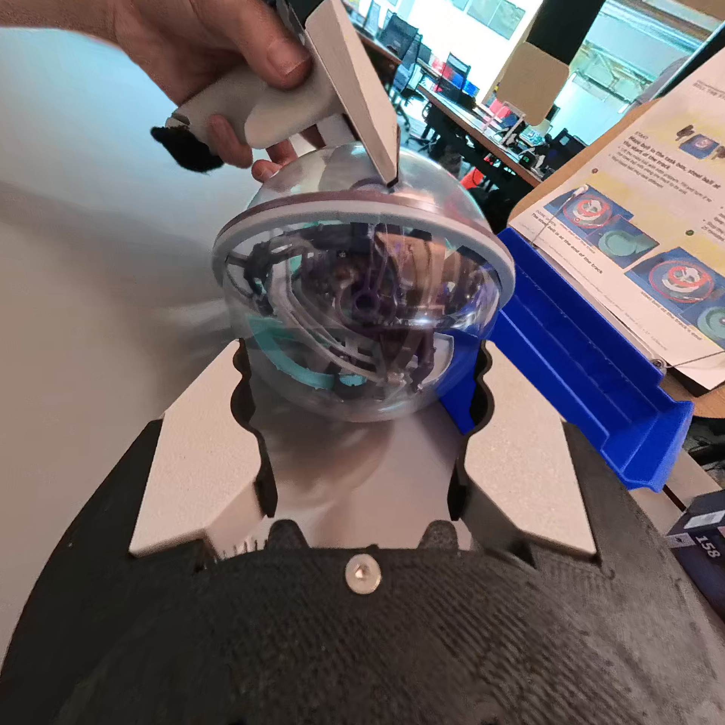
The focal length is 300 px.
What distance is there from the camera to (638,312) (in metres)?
0.336

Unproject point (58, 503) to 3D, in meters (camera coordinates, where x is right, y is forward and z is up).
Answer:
(-0.134, 0.134, -0.062)

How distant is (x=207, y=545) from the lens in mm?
61

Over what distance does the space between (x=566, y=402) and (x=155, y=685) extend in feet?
0.730

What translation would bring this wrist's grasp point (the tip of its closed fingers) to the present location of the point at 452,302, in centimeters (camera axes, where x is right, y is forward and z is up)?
(3.6, -3.0, 1.0)

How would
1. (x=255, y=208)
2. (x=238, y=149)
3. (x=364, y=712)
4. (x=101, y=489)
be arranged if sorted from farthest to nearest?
(x=238, y=149), (x=255, y=208), (x=101, y=489), (x=364, y=712)

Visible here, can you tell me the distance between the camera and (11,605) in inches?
4.44

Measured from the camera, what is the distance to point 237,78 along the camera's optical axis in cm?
16.3

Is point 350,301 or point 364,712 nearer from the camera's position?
point 364,712

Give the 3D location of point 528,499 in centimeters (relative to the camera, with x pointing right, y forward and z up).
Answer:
(3.6, 6.5, -2.9)

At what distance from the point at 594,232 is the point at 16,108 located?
1.957ft

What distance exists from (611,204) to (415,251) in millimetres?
414

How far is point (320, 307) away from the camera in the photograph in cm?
12.2

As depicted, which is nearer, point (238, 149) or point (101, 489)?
point (101, 489)

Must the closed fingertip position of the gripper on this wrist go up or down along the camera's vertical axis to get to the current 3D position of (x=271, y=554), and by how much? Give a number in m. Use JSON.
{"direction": "down", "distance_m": 0.047}

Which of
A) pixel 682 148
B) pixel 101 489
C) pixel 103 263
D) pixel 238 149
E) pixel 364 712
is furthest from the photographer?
pixel 682 148

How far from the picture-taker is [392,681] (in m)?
0.039

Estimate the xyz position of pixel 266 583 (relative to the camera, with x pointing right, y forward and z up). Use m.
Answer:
(-0.015, 0.048, -0.035)

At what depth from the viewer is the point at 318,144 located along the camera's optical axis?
0.658 ft

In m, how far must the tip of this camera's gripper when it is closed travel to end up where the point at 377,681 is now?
0.126

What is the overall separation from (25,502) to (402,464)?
20.1cm

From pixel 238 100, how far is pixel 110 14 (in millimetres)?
66

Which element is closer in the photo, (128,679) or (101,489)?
(128,679)

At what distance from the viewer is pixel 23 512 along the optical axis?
0.419 feet

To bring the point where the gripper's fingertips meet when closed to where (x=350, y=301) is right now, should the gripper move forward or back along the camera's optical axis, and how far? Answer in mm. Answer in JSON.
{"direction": "back", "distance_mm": 33}

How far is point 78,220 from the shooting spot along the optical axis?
225 mm

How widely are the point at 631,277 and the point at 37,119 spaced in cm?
61.0
